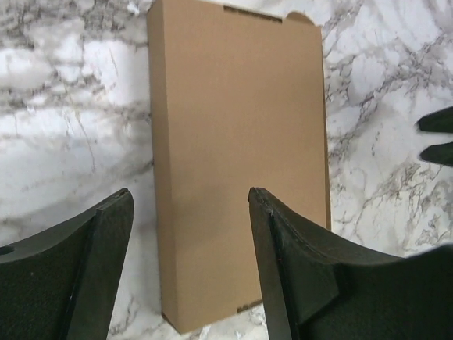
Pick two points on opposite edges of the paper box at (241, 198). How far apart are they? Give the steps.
True span ~ 19.8 cm
Opposite edges: (233, 7), (247, 308)
Span in pixels = sqrt((247 - 233)**2 + (308 - 7)**2) = 301 px
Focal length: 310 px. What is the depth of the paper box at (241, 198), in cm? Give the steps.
Depth = focal length * true span / span in pixels = 310 * 19.8 / 301 = 20.4 cm
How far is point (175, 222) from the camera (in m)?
0.178
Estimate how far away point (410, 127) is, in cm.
38.3
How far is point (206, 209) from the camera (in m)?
0.187
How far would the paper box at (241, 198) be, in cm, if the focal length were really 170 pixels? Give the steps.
Depth = focal length * true span / span in pixels = 170 * 19.8 / 301 = 11.2 cm
